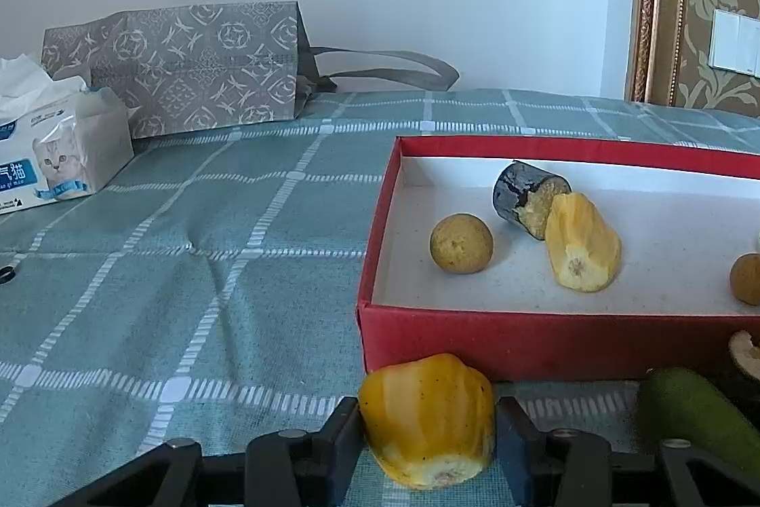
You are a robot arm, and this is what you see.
Is it true that the tissue pack is anywhere but the left half of the image?
Answer: no
Which direction, left or right in the image, do you nudge the small brown fruit located at (x=754, y=279) to move it farther from the tissue pack?
Answer: right
Sweeping a sheet leftward across the whole view, which ends up covered first: the small brown fruit located at (x=754, y=279) or the tan round fruit located at (x=461, y=243)?
Answer: the small brown fruit
Would the grey patterned bag located at (x=183, y=62) be in the half of this photo touching the neighbouring image if the neighbour went on the right?
Answer: no
